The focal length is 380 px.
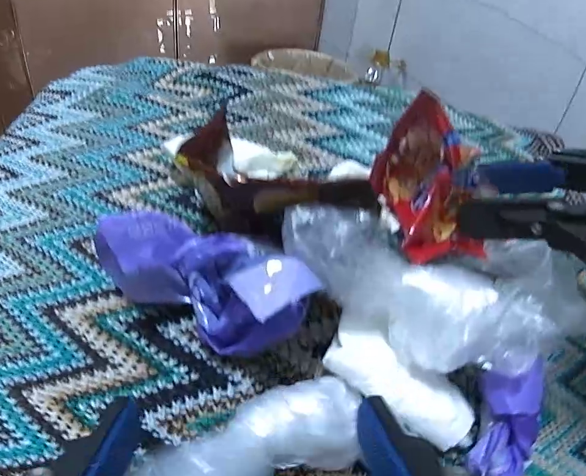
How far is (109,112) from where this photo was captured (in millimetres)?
282

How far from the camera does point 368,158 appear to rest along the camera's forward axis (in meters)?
0.279

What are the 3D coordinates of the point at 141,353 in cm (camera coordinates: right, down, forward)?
(-6.6, 4.9, 14.8)

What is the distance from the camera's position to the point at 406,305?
0.140 m

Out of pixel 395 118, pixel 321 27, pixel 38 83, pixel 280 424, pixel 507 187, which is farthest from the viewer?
pixel 321 27

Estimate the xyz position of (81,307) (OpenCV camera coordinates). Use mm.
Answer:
(-102, 31, 158)

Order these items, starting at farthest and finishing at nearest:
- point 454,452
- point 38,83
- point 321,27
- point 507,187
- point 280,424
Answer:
point 321,27, point 38,83, point 507,187, point 454,452, point 280,424

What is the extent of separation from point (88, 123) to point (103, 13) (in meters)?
0.824

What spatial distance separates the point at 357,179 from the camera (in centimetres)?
13.0

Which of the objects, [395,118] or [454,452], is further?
[395,118]

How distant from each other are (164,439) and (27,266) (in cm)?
12.4

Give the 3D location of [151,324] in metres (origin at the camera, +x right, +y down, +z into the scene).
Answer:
(-0.064, 0.039, 0.159)

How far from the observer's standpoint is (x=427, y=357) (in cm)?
13.5

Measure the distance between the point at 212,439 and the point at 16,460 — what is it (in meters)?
0.091

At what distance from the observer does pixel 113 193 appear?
8.46 inches

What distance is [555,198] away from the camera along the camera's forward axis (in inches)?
5.12

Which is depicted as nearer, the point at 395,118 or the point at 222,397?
the point at 222,397

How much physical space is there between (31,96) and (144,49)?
1.158ft

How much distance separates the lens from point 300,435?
4.49 inches

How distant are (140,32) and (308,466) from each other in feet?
3.658

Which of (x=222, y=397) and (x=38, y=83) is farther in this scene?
(x=38, y=83)

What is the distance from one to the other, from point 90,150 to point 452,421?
281mm

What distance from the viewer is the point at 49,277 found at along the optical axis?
0.545 ft
